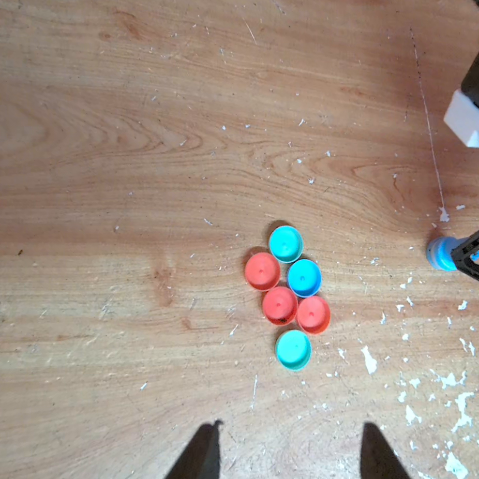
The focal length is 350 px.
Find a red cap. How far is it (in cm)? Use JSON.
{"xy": [278, 300], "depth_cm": 25.7}
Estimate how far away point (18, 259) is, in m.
0.219
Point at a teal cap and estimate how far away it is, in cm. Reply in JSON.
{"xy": [292, 343], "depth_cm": 25.5}
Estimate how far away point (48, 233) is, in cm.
22.5
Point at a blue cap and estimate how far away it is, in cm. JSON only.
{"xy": [302, 274], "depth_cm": 26.5}
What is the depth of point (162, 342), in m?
0.235
